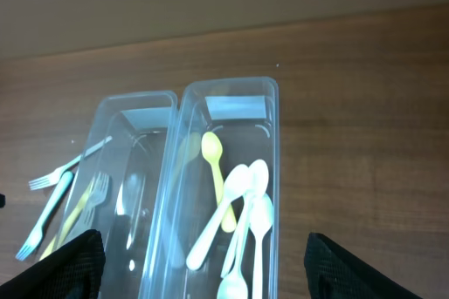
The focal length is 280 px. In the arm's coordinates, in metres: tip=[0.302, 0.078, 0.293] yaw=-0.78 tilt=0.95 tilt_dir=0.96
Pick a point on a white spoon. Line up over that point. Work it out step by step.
White spoon: at (238, 180)
Going straight down, the gripper lands at: (260, 283)
Gap right in the image ≈ -0.019 m
Gap up in the image ≈ 0.132 m
Image right, in the arm's axes = (cos(yaw), sin(yaw)) = (cos(-0.78), sin(-0.78)) = (0.711, -0.703)
Image up, in the arm's axes = (-sin(yaw), cos(yaw)) = (0.703, 0.711)
Move = gap right × image right + gap up × image up = -0.019 × (0.711, -0.703) + 0.132 × (0.703, 0.711) = (0.079, 0.107) m
New position = tip + move = (0.302, 0.078) + (0.079, 0.107) = (0.381, 0.185) m
Length of the move = √(0.079² + 0.107²) = 0.133 m
Lined up to begin with (within 0.02 m)? 0.133 ≥ 0.02, so no
